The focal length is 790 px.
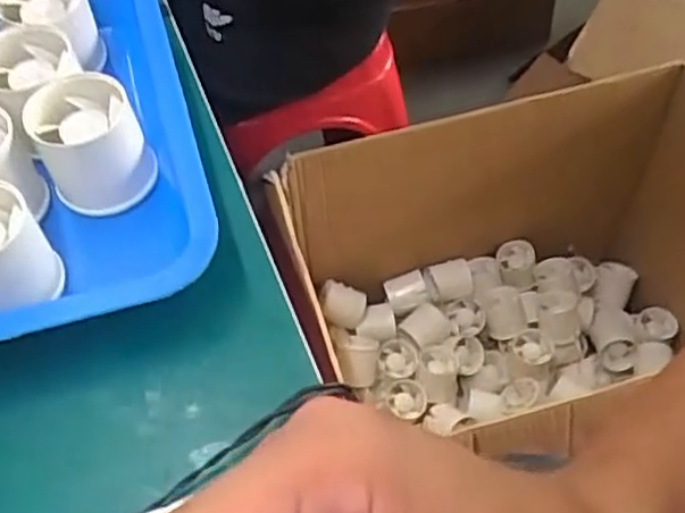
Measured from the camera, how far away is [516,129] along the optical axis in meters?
0.938

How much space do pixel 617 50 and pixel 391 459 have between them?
3.706ft

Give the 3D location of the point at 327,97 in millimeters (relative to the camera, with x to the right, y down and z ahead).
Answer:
(-17, -187, 937)

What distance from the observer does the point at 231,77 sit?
2.677ft

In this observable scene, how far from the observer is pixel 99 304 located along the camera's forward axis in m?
0.349

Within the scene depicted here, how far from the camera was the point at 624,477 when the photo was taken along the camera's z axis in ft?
0.794

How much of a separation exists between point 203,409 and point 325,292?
2.283 ft

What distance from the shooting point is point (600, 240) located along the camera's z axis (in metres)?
1.170

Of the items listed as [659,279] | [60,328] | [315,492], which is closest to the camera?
[315,492]

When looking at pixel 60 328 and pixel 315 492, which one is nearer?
pixel 315 492

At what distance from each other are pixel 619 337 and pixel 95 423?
0.892m

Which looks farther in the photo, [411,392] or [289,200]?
[411,392]

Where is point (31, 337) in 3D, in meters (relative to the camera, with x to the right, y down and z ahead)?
(-0.136, 0.036, 0.343)

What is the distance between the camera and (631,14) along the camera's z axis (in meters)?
1.162

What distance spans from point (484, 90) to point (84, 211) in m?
1.391

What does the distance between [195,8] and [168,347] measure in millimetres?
490

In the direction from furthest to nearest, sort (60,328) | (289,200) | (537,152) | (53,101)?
(537,152), (289,200), (53,101), (60,328)

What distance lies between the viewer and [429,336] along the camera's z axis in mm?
1048

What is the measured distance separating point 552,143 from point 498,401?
33.4 centimetres

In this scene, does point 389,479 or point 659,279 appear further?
point 659,279

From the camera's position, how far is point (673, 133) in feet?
3.388

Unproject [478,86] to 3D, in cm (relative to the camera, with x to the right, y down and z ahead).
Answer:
(28.8, -35.7, 168.3)

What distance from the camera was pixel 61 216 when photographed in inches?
16.45
